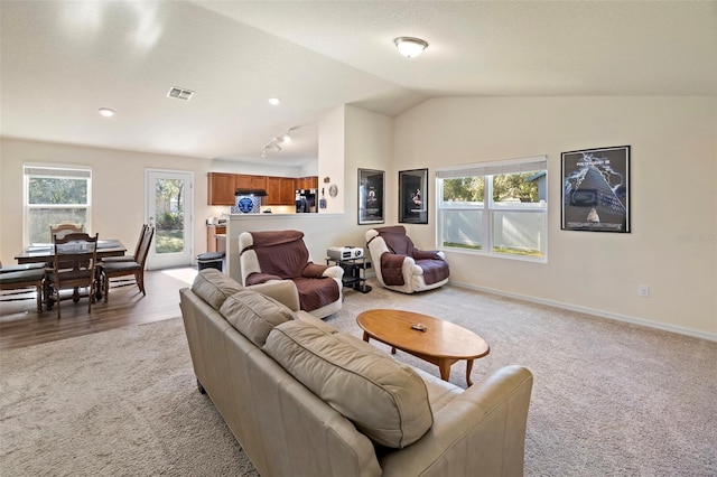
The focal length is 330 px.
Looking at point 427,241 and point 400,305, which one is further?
point 427,241

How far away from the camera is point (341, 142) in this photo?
5.39 m

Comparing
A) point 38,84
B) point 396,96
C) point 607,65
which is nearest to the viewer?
point 607,65

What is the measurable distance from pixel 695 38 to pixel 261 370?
3.28m

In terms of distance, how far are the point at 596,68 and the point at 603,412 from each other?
2.85 meters

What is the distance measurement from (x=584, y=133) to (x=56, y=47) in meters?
5.66

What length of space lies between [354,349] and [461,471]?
0.46 meters

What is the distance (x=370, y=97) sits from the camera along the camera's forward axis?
5184mm

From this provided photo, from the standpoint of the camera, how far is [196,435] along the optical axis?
1.85 meters

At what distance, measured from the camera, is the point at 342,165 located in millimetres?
5418

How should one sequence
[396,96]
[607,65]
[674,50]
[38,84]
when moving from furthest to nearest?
[396,96] → [38,84] → [607,65] → [674,50]

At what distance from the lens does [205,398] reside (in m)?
2.22

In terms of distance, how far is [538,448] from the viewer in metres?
1.75

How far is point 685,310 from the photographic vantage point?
3387 millimetres

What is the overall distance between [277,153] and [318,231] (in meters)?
3.18

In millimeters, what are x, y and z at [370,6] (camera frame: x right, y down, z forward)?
(92, -1818, 2578)

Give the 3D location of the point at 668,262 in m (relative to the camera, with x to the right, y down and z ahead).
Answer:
(3.26, 0.25, 3.47)

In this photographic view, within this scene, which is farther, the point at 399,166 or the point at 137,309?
the point at 399,166

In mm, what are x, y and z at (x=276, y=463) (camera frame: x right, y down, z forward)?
(-297, 810, 1188)

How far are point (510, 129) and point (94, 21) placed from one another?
15.7 feet

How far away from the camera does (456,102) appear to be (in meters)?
5.23

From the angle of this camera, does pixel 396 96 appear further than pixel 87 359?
Yes

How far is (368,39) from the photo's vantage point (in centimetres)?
320
